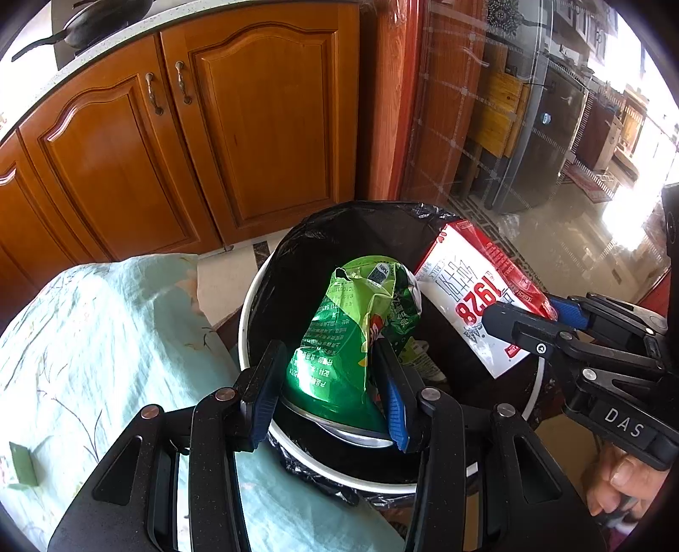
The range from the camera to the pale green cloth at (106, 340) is 16.9 cm.
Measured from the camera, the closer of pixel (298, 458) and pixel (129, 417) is pixel (298, 458).
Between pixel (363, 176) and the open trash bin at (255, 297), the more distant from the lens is pixel (363, 176).
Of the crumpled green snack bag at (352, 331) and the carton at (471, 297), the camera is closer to the crumpled green snack bag.
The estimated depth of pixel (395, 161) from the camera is 60.7 cm.
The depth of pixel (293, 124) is 57.8 cm.
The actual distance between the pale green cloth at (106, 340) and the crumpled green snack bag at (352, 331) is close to 22.4 cm.
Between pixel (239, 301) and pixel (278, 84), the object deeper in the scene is pixel (239, 301).
